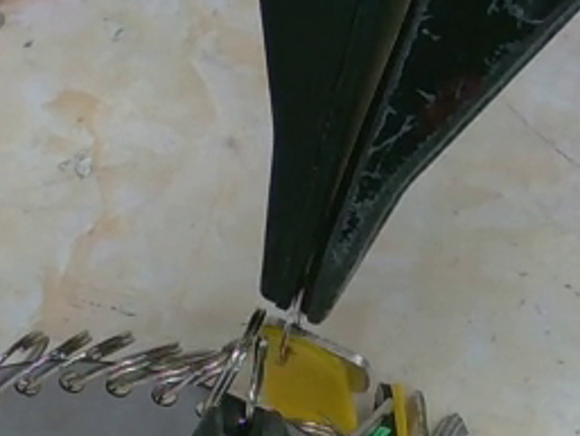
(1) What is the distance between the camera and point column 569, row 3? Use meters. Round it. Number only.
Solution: 0.10
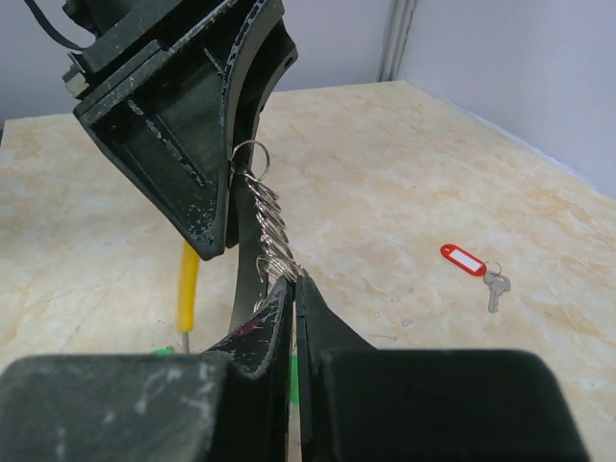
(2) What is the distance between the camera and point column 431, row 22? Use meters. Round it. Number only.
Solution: 0.71
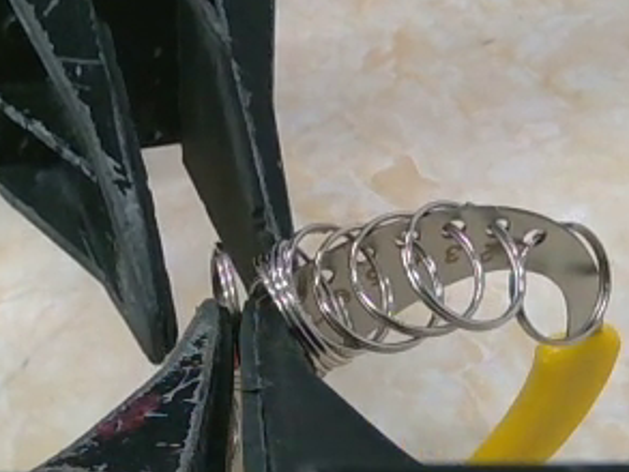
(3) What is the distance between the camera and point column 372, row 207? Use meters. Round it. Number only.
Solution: 0.39
